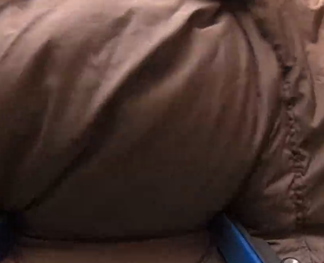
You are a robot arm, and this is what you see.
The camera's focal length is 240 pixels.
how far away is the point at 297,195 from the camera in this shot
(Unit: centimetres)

9.3

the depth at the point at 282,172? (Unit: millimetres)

97

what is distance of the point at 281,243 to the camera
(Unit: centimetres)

9.3

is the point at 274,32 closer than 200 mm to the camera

Yes

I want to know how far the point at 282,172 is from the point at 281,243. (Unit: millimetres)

33

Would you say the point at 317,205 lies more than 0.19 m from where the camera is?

No

